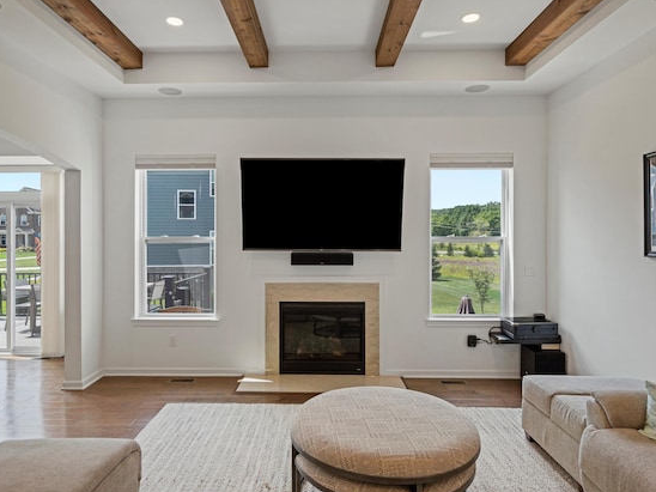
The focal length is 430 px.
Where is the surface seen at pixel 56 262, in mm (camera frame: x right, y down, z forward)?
(-3295, 203, 5101)

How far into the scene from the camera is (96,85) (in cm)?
384

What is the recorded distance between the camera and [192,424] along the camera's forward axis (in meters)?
3.18

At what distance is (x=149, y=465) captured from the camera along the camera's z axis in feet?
8.54

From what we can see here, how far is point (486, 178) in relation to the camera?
14.6 feet

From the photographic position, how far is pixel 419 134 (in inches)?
168

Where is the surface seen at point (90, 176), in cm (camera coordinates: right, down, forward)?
(-229, -67, 405)

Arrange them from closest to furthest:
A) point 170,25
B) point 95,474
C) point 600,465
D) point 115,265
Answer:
point 95,474 < point 600,465 < point 170,25 < point 115,265

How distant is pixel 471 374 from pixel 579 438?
201cm

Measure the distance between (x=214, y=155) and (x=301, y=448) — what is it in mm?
3111

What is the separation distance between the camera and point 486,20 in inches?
128

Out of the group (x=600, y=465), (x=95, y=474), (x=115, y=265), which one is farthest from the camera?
(x=115, y=265)

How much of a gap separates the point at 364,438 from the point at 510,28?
10.5 ft

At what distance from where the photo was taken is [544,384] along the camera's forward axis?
281 cm

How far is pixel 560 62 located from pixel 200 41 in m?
2.94

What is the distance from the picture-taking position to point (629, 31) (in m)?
2.97

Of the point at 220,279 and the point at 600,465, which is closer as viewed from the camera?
the point at 600,465

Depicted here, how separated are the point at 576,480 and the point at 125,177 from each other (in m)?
4.37

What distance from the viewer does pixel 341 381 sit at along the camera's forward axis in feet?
13.5

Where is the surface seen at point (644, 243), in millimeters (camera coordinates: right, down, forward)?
(2199, -18, 3072)

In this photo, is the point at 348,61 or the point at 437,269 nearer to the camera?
the point at 348,61

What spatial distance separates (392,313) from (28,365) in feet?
13.3
